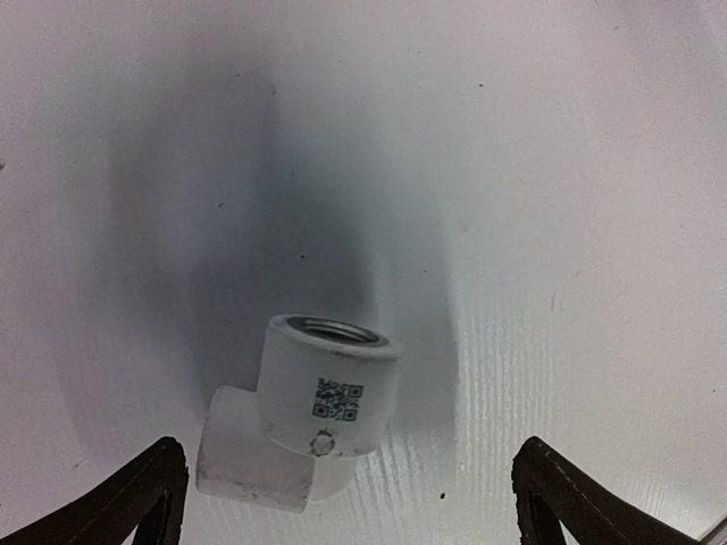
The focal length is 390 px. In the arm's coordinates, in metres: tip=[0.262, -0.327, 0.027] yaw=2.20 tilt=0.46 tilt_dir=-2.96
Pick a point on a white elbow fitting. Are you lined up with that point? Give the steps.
White elbow fitting: at (281, 445)
Going straight down, the gripper lands at: (355, 461)
Error right in the image ≈ -0.019 m
Error up in the image ≈ 0.006 m
Image right, in the arm's axes = (cos(yaw), sin(yaw)) = (cos(2.20), sin(2.20)) = (-0.589, 0.808)
Image up, in the arm's axes = (-sin(yaw), cos(yaw)) = (-0.808, -0.589)
Move = error right × image right + error up × image up = -0.019 × (-0.589, 0.808) + 0.006 × (-0.808, -0.589) = (0.006, -0.019) m
Goal = tip + move = (0.262, -0.327) + (0.006, -0.019) = (0.268, -0.346) m
Length of the move = √(0.006² + (-0.019)²) = 0.01992 m
Lined up (within 0.02 m)? 0.01992 < 0.02, so yes
